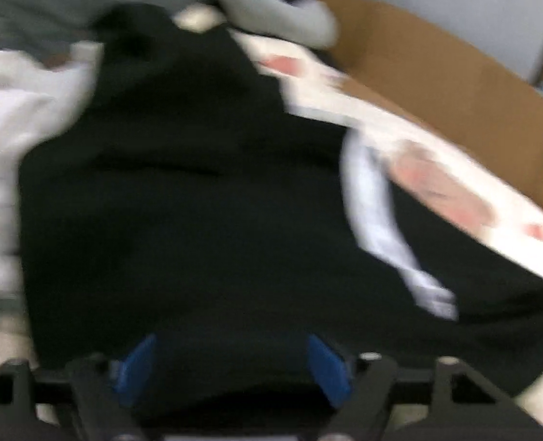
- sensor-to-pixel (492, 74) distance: 59.6 centimeters
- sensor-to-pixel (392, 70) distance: 73.8 centimeters
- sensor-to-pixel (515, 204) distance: 57.4 centimeters
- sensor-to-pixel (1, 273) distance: 16.6 centimeters
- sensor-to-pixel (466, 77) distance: 63.7 centimeters
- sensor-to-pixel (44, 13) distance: 37.1 centimeters
